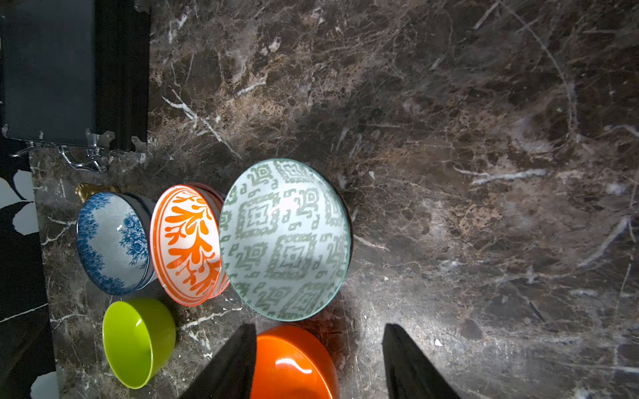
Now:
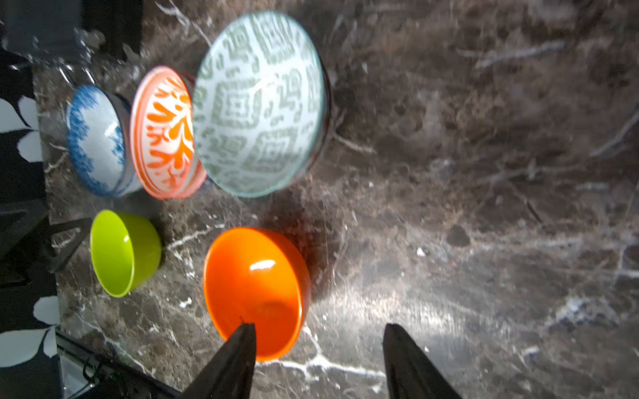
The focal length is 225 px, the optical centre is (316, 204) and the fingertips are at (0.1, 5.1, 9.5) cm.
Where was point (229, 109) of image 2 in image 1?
[250, 220]
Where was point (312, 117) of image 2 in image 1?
[330, 229]
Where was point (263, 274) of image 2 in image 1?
[289, 367]
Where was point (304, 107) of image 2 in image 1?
[322, 218]
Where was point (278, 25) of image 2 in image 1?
[300, 168]
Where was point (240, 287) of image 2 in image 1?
[267, 380]
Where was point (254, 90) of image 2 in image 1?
[272, 201]
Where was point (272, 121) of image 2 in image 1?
[290, 226]
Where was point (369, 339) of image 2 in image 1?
out of view
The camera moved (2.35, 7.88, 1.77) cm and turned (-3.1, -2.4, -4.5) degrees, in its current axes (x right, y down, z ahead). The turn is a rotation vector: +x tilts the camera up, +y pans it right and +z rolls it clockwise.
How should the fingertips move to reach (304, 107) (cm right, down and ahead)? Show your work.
In image 1: (322, 218)
Lens distortion: small, but non-square pixels can throw off triangulation
Depth: about 19.2 cm
Right of the camera: about -1.0 cm
Down from the camera: about -7.8 cm
From the fingertips = (right, down, depth) - fingertips = (-1.0, -7.8, 19.2) - (0.1, 5.1, 9.5) = (-1.1, -12.9, 9.7) cm
Would closing now pinch that exact spot? no
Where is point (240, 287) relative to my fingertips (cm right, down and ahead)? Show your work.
In image 1: (267, 380)
Lens distortion: small, but non-square pixels can throw off triangulation
Depth: about 23.9 cm
Right of the camera: about -8.1 cm
Down from the camera: about 8.2 cm
From the fingertips = (right, down, depth) - fingertips = (-8.1, 8.2, 23.9) - (0.1, 5.1, 9.5) = (-8.2, 3.1, 14.4) cm
Would closing now pinch that exact spot? no
